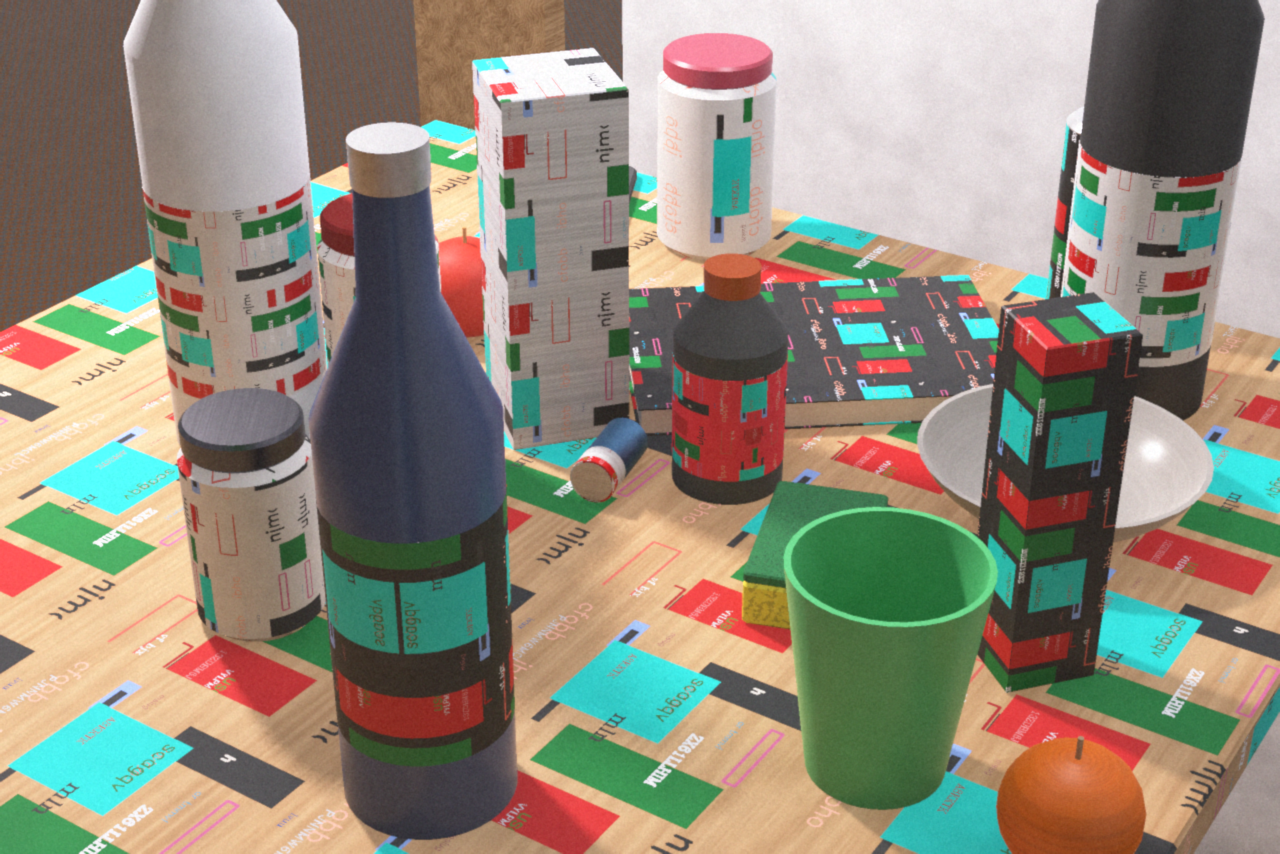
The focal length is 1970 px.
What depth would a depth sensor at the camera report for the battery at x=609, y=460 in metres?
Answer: 1.056 m
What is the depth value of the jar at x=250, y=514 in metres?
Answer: 0.912 m
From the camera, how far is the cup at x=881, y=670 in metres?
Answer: 0.800 m
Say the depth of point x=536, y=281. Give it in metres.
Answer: 1.063 m
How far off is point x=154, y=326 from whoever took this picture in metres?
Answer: 1.243 m
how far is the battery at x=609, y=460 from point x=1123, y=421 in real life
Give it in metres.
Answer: 0.301 m
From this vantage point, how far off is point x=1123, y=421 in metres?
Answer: 0.860 m
